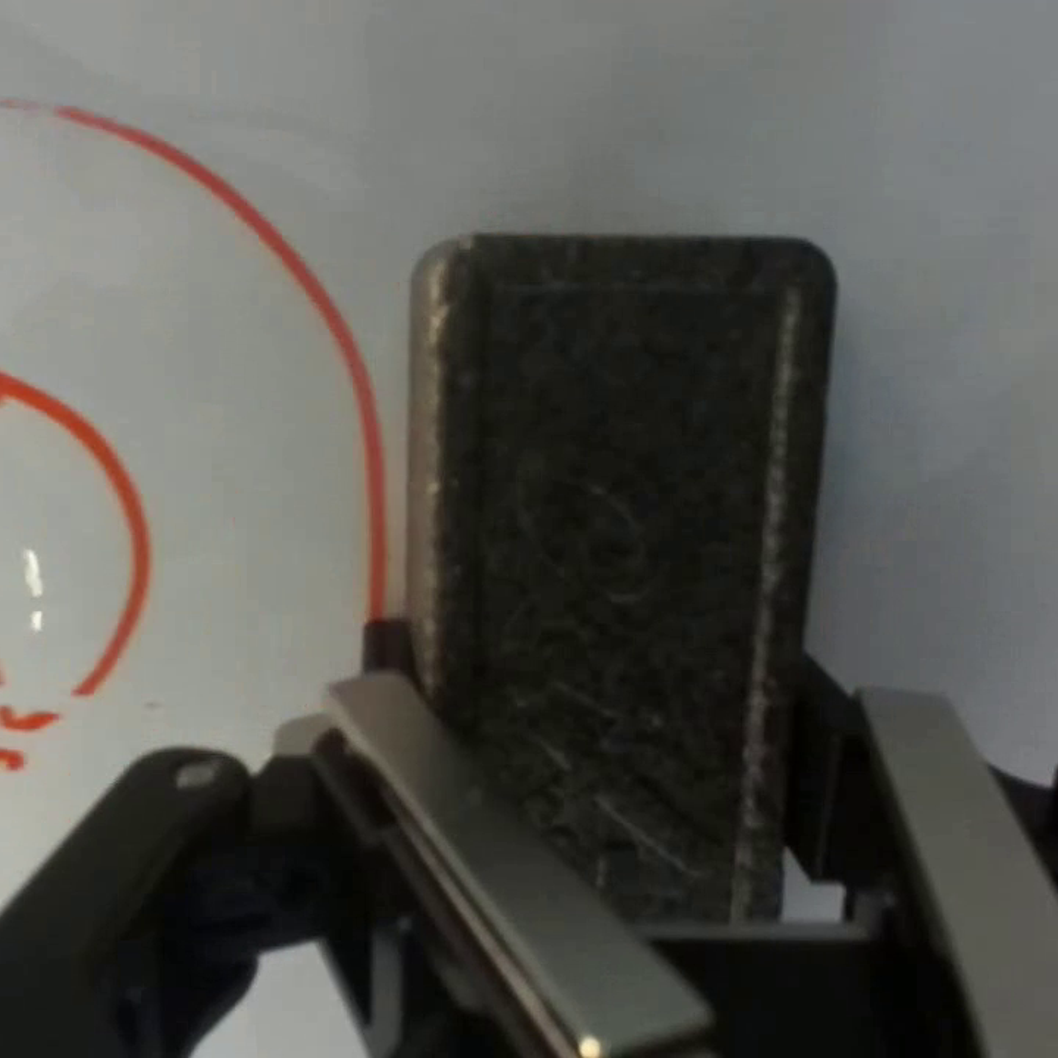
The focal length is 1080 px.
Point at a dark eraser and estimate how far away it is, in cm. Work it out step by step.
Position in the image: (620, 354)
Edges: (408, 572), (808, 581)
Apparent span = √((808 - 408)² + (581 - 572)²) = 400 px
True span ≈ 5.0 cm
Distance = focal length × true span / apparent span = 1080 × 5.0 / 400 = 13.5 cm
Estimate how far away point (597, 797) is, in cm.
13.8
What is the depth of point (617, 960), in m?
0.08
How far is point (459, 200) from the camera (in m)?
0.15
